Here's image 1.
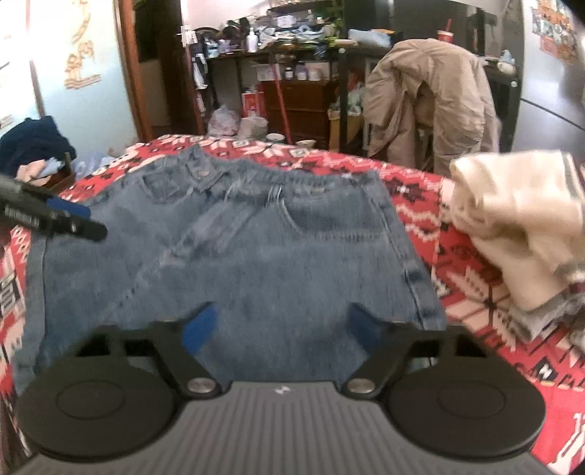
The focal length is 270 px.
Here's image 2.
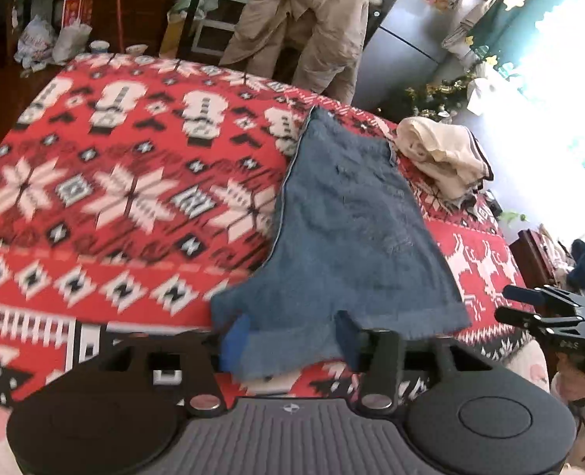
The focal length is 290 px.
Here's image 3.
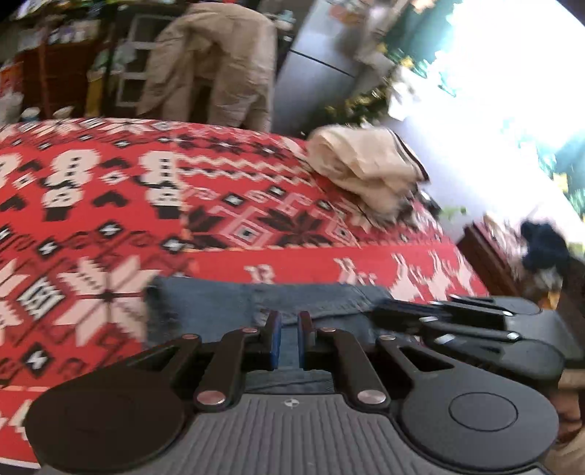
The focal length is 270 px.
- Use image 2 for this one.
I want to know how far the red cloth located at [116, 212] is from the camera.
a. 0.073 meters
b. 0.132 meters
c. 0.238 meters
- c
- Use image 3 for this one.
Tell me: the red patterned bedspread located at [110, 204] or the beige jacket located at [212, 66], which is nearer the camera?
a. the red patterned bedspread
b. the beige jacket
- a
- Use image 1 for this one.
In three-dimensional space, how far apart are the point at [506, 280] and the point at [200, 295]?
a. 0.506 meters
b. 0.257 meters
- b
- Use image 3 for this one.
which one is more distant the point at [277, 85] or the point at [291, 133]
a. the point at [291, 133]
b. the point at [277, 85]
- a
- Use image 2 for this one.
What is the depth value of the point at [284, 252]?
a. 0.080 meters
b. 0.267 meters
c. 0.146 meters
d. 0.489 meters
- b
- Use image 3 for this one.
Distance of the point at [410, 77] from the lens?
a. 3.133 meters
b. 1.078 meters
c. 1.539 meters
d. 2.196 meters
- b
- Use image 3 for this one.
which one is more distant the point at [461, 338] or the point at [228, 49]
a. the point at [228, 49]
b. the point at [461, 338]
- a
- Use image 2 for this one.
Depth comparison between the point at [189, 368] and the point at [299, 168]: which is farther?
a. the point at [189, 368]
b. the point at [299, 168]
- b
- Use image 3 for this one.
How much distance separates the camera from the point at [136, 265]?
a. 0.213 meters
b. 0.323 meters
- a
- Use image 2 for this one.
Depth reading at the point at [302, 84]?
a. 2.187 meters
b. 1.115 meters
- b
